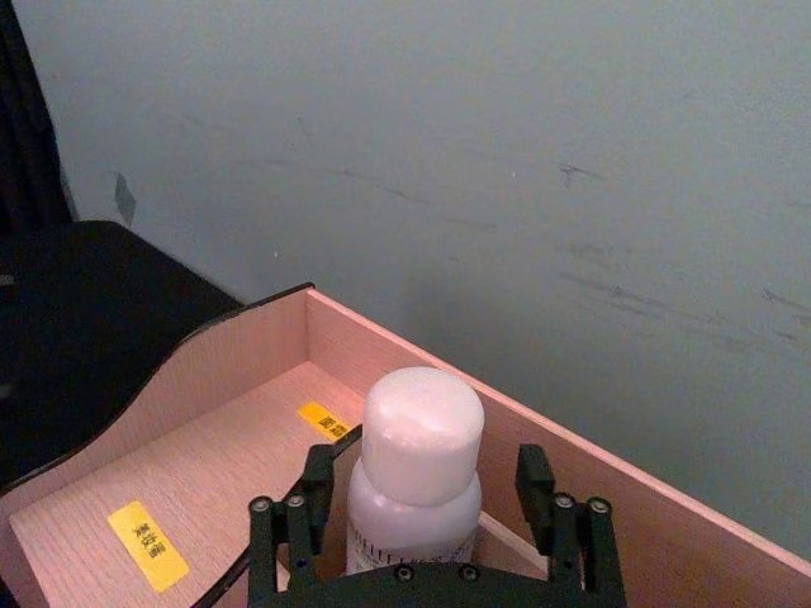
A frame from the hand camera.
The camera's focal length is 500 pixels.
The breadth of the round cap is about 1.3 inches.
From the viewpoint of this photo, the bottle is 5.5 inches away.
